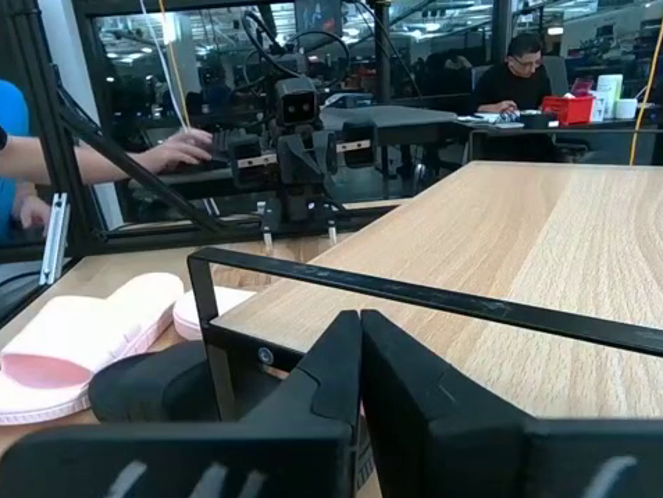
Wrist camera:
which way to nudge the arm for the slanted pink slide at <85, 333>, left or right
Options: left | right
left
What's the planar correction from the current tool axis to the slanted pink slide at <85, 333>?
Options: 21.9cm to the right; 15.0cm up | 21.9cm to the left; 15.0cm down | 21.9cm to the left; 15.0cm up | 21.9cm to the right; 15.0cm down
21.9cm to the left; 15.0cm down
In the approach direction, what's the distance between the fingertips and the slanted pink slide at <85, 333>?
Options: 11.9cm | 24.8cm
24.8cm
